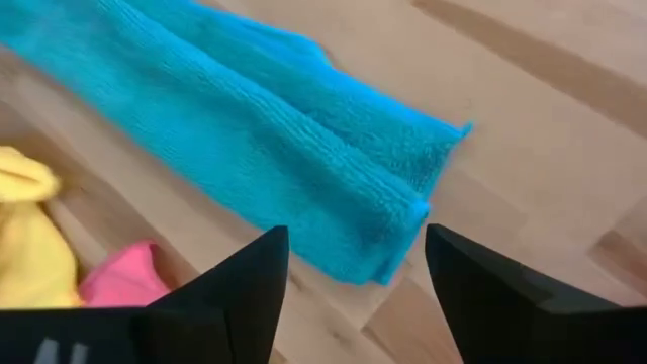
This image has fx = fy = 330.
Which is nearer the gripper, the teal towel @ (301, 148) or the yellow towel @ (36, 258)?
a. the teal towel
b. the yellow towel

a

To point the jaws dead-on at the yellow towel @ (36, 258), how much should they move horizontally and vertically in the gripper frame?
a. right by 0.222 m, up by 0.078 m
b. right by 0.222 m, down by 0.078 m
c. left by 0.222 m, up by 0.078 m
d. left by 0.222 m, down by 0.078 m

d

